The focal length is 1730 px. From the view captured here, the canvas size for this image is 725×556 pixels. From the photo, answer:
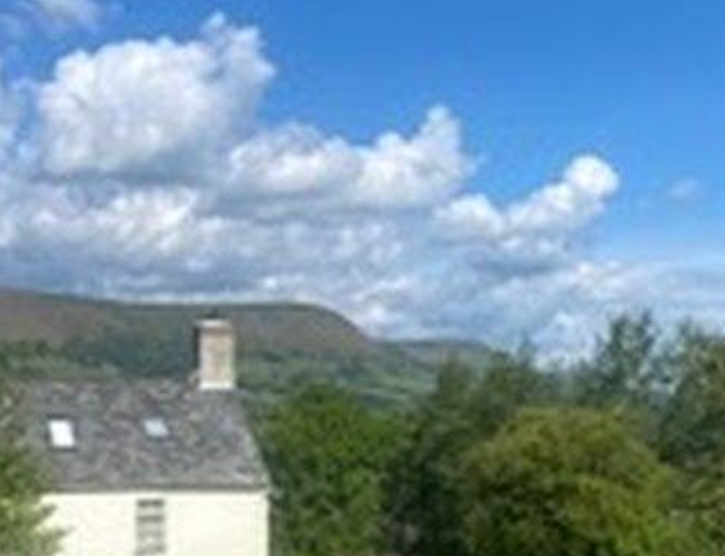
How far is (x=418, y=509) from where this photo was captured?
68600 mm

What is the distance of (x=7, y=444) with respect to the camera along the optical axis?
1437 inches

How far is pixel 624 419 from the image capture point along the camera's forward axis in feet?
210

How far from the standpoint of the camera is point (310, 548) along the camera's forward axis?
2619 inches

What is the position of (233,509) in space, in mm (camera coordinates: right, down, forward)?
(-3886, 7003, 52009)

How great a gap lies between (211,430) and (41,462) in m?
7.65

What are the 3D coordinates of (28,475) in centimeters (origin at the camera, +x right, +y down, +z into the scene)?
(-704, 417, 3599)

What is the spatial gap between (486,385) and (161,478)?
21.2m

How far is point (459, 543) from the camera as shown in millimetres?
62381

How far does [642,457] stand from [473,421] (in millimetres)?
14630

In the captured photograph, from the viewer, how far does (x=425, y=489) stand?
68.1 metres

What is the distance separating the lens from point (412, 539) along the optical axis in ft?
224

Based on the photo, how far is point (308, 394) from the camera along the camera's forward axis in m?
73.0

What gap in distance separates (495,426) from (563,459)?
13880 millimetres

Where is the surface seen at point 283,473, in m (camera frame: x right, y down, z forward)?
(-3.15, 7.80, 68.85)

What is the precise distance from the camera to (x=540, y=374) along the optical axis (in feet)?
242
